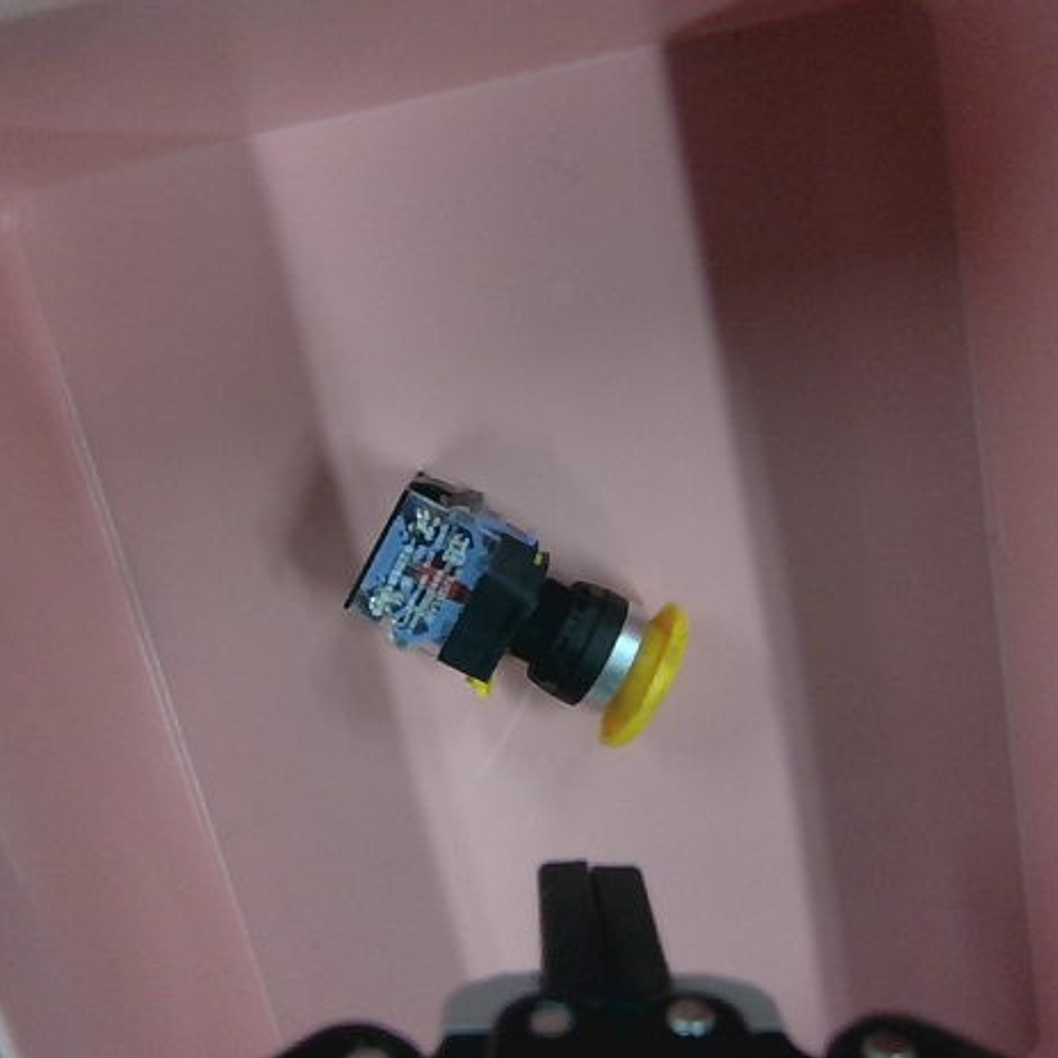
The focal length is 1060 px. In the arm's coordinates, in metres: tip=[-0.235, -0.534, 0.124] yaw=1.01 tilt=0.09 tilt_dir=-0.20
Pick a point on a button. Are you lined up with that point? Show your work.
Button: at (518, 619)
Going straight down, the gripper lands at: (543, 683)
Gap right in the picture ~ -0.007 m
Gap up in the picture ~ 0.025 m
Picture right, in the arm's axes = (cos(yaw), sin(yaw)) = (cos(1.01), sin(1.01)) = (0.532, 0.847)
Picture up, in the arm's axes = (-sin(yaw), cos(yaw)) = (-0.847, 0.532)
Move = gap right * picture right + gap up * picture up = -0.007 * (0.532, 0.847) + 0.025 * (-0.847, 0.532) = (-0.025, 0.007) m
Goal = tip + move = (-0.235, -0.534) + (-0.025, 0.007) = (-0.260, -0.527) m
Length of the move = sqrt((-0.025)**2 + 0.007**2) = 0.026 m
Lined up (within 0.02 m)? 0.026 >= 0.02, so no
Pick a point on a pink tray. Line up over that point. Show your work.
Pink tray: at (121, 457)
Going straight down, the gripper lands at: (543, 683)
Gap right in the picture ~ -0.104 m
Gap up in the picture ~ 0.064 m
Picture right, in the arm's axes = (cos(yaw), sin(yaw)) = (cos(1.01), sin(1.01)) = (0.532, 0.847)
Picture up, in the arm's axes = (-sin(yaw), cos(yaw)) = (-0.847, 0.532)
Move = gap right * picture right + gap up * picture up = -0.104 * (0.532, 0.847) + 0.064 * (-0.847, 0.532) = (-0.110, -0.054) m
Goal = tip + move = (-0.235, -0.534) + (-0.110, -0.054) = (-0.345, -0.588) m
Length of the move = sqrt((-0.110)**2 + (-0.054)**2) = 0.123 m
Lined up already (within 0.02 m)? 0.123 >= 0.02, so no
